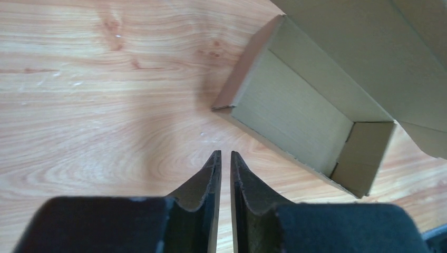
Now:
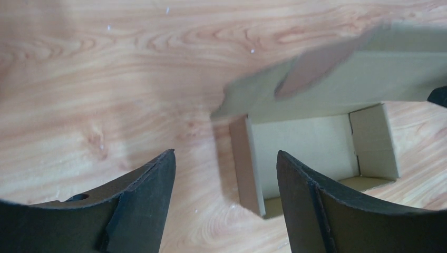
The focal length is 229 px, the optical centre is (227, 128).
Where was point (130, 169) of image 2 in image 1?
[144, 70]
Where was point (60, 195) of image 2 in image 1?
[62, 74]
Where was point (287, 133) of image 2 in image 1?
[308, 84]
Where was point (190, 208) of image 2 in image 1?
[196, 130]
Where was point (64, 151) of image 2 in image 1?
[76, 27]
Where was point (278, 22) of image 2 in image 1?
out of view
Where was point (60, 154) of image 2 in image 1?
[71, 29]
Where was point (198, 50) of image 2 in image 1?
out of view
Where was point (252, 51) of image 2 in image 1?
out of view
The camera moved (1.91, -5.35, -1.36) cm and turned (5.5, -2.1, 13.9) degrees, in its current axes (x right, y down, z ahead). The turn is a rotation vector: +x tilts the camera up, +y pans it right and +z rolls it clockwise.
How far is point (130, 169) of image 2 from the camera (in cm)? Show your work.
In image 1: (144, 70)
Lens distortion: small
Corrected for the turn = (144, 70) rotated by (-5.5, 2.1, -13.9) degrees = (146, 113)
Disparity in y = 113 - 169 = -56 px
Pixels from centre = 113 - 128 = -15 px
Depth = (focal length * move down - pixels from centre * move ahead) / disparity = (229 * (-5.35) - (-15) * (-1.36)) / (-56) = (-1225.15 - 20.4) / (-56) = -1245.55 / (-56) = 22.2 cm
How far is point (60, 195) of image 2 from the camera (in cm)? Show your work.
In image 1: (62, 74)
Lens distortion: small
Corrected for the turn = (62, 74) rotated by (-5.5, 2.1, -13.9) degrees = (71, 136)
Disparity in y = 136 - 195 = -59 px
Pixels from centre = 136 - 128 = 8 px
Depth = (focal length * move down - pixels from centre * move ahead) / disparity = (229 * (-5.35) - 8 * (-1.36)) / (-59) = (-1225.15 - (-10.88)) / (-59) = -1214.27 / (-59) = 20.6 cm
